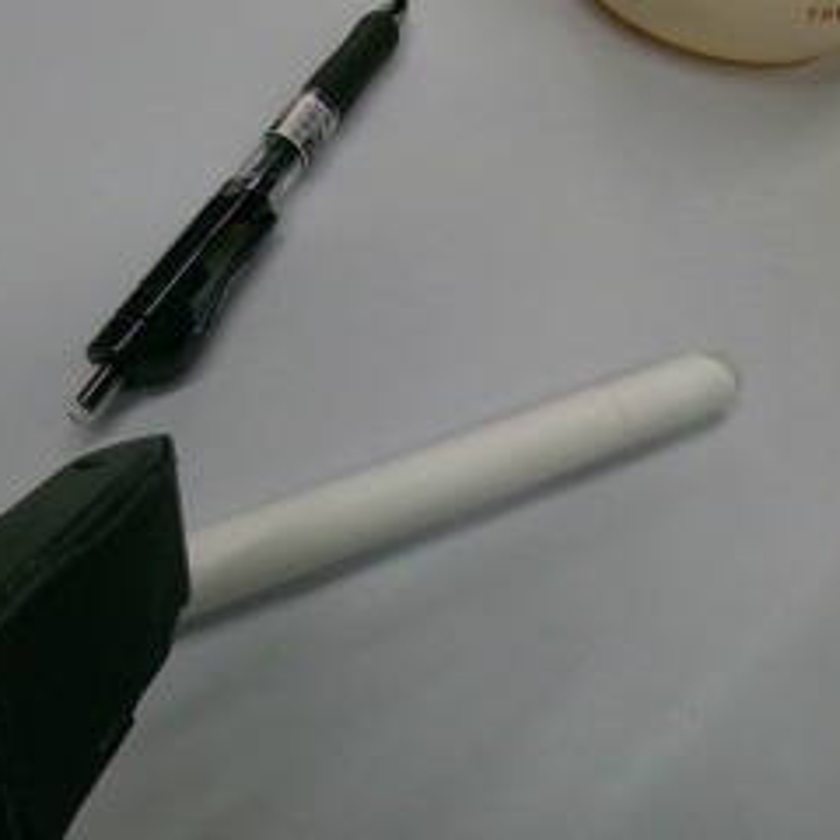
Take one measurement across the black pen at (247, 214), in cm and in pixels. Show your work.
Physical size ≈ 1.3 cm
Endpoints: (217, 190), (269, 232)
Size in the image = √((269 − 217)² + (232 − 190)²) = 67 px
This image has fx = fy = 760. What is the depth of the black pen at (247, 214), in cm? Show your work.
Distance = focal length × physical size ÷ size in the image = 760 × 1.3 ÷ 67 = 14.7 cm
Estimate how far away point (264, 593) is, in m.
0.127
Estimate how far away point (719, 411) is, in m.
0.156
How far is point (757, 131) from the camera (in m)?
0.208
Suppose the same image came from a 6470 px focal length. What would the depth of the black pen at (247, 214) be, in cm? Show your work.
Distance = focal length × physical size ÷ size in the image = 6470 × 1.3 ÷ 67 = 125.5 cm
